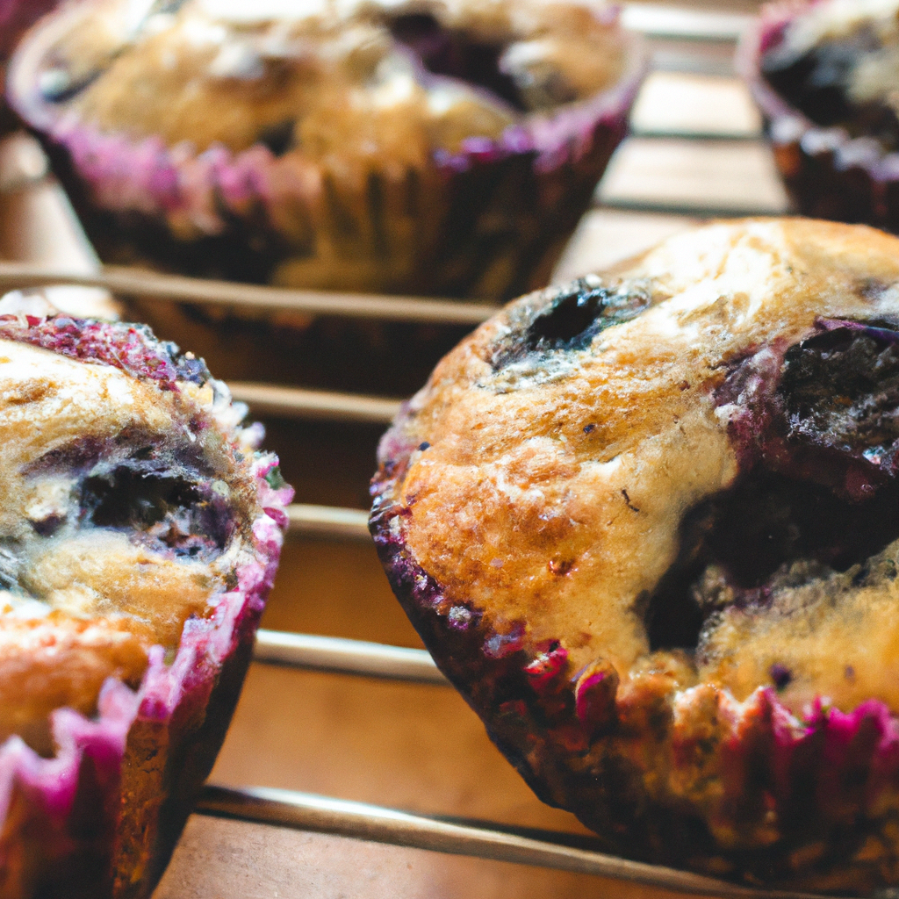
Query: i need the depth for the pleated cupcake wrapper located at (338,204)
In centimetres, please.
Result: 15.7
